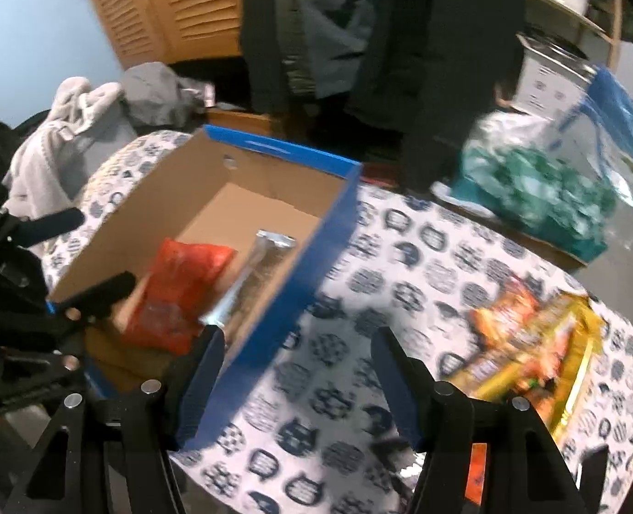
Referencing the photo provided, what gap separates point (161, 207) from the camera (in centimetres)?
33.0

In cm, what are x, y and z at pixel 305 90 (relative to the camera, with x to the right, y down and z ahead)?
(-1.7, -34.8, 51.9)

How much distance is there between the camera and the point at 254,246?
0.33 metres

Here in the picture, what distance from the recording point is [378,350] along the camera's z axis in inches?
4.24

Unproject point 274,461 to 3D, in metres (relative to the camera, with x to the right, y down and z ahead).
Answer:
(-0.036, 0.193, 0.214)

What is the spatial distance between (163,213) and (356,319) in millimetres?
279

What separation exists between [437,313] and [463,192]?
0.23 meters

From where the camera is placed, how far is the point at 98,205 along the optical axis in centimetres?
43.4

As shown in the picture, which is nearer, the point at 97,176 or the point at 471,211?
the point at 471,211

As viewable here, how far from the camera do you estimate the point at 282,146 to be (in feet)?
0.96

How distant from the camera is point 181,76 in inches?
30.13

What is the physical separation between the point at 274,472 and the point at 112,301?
0.21m

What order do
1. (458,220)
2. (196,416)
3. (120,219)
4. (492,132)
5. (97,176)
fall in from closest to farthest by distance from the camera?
(196,416), (120,219), (458,220), (492,132), (97,176)

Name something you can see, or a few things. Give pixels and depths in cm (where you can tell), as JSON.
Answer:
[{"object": "orange-red snack packet", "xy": [175, 294], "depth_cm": 29.4}, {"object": "tablecloth", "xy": [400, 257], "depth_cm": 31.4}, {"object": "silver wrapped bar", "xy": [258, 263], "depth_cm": 32.1}, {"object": "blue-green plastic bag", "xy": [551, 180]}]

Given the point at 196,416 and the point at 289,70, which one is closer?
the point at 196,416

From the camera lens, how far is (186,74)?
0.77 meters

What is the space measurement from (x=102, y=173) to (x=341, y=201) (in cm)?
53.5

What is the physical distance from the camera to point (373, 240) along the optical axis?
0.34 m
